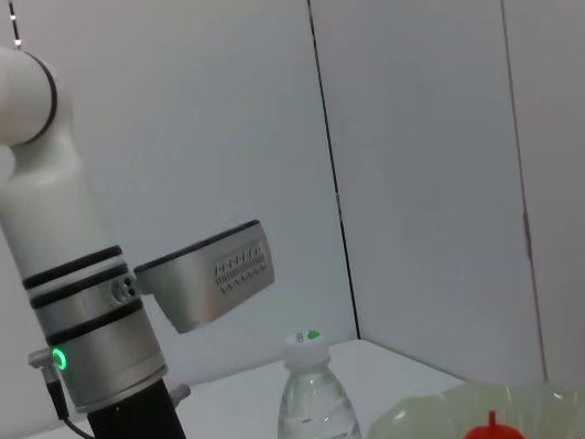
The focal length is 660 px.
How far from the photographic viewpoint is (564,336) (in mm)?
633

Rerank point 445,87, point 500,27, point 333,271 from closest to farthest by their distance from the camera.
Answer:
point 500,27 < point 445,87 < point 333,271

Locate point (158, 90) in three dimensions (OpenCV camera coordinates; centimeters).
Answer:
(-17.9, -17.1, 90.0)

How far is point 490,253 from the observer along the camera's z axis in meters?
0.71

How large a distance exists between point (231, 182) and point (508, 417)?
0.49 metres

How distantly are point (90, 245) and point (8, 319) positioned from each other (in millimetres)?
524

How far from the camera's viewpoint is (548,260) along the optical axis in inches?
24.88

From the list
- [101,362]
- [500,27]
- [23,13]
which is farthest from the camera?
[23,13]

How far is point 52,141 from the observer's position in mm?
410

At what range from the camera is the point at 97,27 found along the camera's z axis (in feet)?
2.84

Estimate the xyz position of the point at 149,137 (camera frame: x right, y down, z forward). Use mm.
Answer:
(-191, -110, 901)

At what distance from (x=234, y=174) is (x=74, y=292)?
1.876 ft

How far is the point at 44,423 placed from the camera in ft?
2.88

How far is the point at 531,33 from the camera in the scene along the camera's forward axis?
0.59 meters

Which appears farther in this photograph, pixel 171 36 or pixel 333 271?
pixel 333 271

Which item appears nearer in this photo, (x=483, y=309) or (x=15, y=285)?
(x=483, y=309)

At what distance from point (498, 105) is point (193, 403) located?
1.749ft

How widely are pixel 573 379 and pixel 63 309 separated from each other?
481mm

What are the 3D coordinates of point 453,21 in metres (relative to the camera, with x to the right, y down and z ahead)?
(0.167, -0.205, 0.687)

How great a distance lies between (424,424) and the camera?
62.1 centimetres

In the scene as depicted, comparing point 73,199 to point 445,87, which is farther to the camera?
point 445,87

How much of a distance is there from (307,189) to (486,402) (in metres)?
0.45

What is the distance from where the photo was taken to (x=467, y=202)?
724 millimetres
